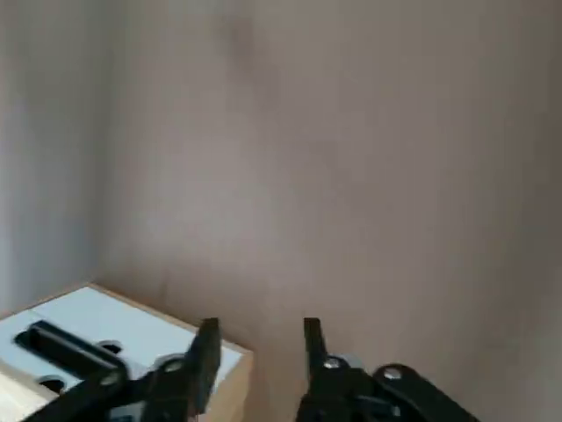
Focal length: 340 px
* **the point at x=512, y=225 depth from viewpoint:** 36.1 centimetres.
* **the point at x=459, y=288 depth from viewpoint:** 39.0 centimetres.
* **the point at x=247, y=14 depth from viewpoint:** 42.7 centimetres.
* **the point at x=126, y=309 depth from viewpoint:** 55.7 centimetres.
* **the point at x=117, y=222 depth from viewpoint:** 56.6 centimetres.
